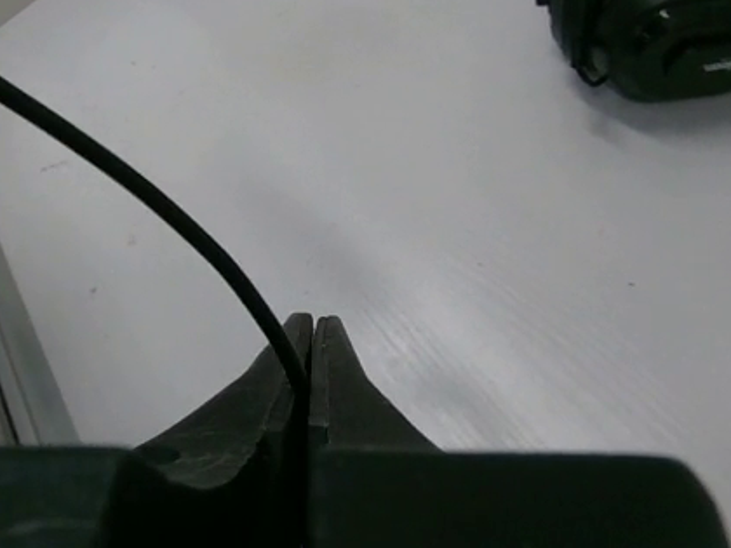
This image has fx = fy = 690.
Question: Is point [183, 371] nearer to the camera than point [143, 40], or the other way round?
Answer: Point [183, 371].

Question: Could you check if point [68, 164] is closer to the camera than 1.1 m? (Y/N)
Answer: Y.

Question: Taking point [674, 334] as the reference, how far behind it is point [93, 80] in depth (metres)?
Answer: 0.256 m.

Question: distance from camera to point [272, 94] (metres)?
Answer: 0.467 m.

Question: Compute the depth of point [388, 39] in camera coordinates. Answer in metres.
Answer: 0.456 m.

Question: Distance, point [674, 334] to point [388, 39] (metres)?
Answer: 0.270 m.

